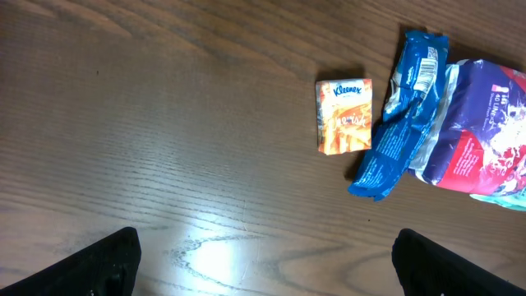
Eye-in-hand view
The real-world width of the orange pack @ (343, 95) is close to 56 mm.
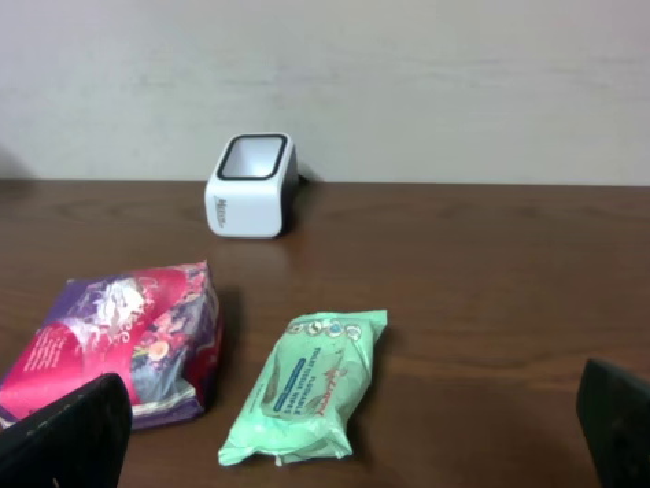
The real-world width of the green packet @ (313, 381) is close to 64 mm.
